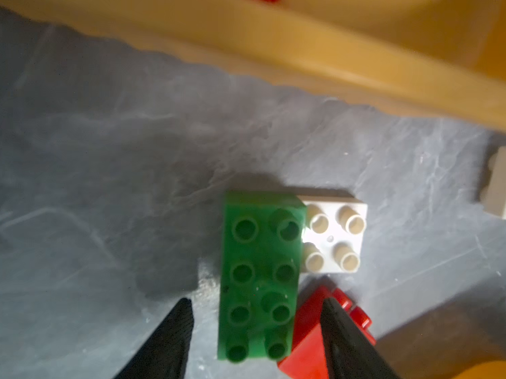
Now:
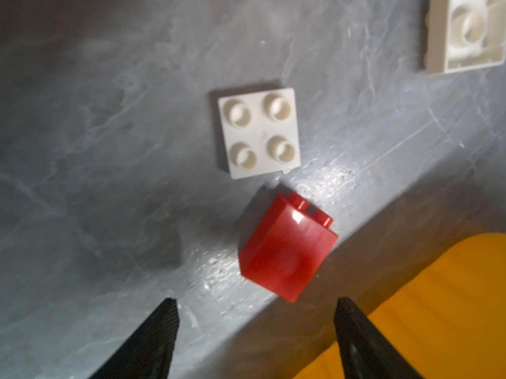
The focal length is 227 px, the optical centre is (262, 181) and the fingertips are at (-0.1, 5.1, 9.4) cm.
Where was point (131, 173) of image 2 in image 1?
[198, 243]
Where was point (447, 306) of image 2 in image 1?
out of view
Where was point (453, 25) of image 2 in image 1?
out of view
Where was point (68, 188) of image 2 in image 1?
[137, 246]
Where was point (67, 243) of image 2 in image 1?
[120, 295]
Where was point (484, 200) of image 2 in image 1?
out of view
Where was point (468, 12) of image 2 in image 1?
out of view
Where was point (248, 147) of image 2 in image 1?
[318, 251]
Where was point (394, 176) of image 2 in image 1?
[433, 289]
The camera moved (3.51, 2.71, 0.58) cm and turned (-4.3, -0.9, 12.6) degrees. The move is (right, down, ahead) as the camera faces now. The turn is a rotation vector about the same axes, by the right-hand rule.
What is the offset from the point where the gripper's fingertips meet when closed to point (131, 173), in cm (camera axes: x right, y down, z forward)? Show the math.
Same point in image 1: (198, 243)
Lens distortion: small
With the camera's turn undone = (198, 243) rotated by (4.3, 0.9, -12.6) degrees = (216, 237)
Disparity in x = 216 - 131 = 85 px
Pixels from centre = 216 - 262 = -46 px
Depth = (focal length * move right - pixels from centre * move ahead) / disparity = (227 * 3.51 - (-46) * 0.58) / 85 = (796.77 - (-26.68)) / 85 = 823.45 / 85 = 9.7 cm
Right of the camera = (x - centre x) * depth / focal length = (131 - 262) * 9.7 / 227 = -5.6 cm
Down from the camera = (y - centre y) * depth / focal length = (173 - 181) * 9.7 / 227 = -0.3 cm
From the fingertips = (right, down, depth) - fingertips = (-5.6, -0.3, 9.7) - (-0.1, 5.1, 9.4) = (-5.5, -5.4, 0.3) cm
If I closed now, would that point be between the fingertips? no
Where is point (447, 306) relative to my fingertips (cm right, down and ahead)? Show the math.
Same point in image 1: out of view, so can't triangulate
Estimated depth ~ 11.2 cm
Right of the camera ~ 9.2 cm
Down from the camera ~ 5.8 cm
From the fingertips = (right, down, depth) - fingertips = (9.2, 5.8, 11.2) - (-0.1, 5.1, 9.4) = (9.3, 0.7, 1.8) cm
If I closed now, would that point be between the fingertips? no
